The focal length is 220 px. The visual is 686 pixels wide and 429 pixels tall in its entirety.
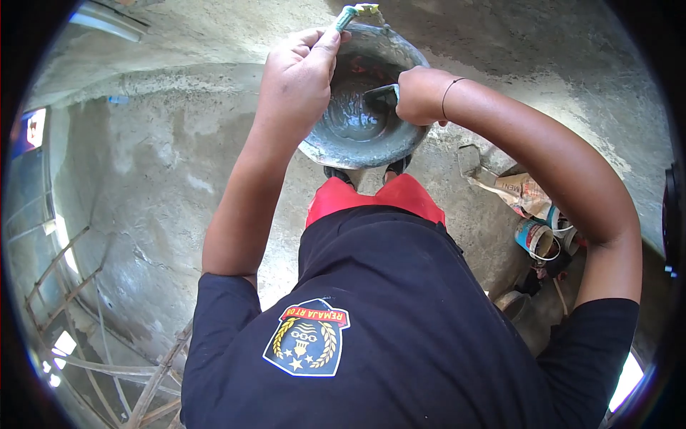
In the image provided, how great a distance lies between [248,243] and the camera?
0.261 meters

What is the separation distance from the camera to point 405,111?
243mm

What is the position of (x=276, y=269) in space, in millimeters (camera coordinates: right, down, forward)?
(-471, 357, 1479)

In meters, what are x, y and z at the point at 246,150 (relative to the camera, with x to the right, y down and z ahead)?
(-0.089, -0.062, 0.182)

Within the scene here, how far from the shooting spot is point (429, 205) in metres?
0.587

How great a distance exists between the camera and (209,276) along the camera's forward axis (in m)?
0.259

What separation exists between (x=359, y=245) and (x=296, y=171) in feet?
3.448

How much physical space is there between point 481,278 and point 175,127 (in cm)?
265.0

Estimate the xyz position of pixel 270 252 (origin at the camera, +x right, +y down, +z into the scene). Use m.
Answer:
(-0.489, 0.227, 1.429)

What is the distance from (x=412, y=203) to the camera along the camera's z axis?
0.568 meters

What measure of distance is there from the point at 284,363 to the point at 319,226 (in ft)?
1.107

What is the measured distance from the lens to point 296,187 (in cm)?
130.3

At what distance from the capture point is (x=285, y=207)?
135.0 centimetres

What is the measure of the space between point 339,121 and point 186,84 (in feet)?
4.184

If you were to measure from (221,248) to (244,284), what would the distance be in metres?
0.065

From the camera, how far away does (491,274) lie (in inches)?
61.02

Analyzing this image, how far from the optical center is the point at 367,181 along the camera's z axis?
1303 mm

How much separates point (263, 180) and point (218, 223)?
0.319ft
